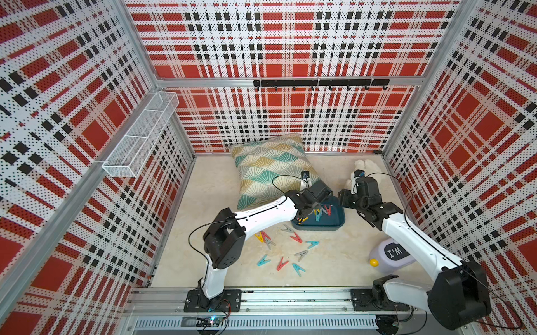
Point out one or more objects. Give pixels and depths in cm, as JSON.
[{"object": "white wire mesh shelf", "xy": [129, 156], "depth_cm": 70.6}, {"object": "metal base rail", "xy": [265, 311], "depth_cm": 72.8}]
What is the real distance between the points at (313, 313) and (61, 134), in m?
0.938
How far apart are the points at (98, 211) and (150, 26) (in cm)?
68.6
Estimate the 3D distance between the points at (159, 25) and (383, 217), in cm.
102.2
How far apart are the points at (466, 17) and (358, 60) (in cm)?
36.5
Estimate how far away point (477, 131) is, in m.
0.702
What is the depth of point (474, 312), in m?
0.409
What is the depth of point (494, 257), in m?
0.647
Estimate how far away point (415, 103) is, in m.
0.981
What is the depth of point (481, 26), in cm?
68.2
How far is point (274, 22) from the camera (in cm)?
75.6
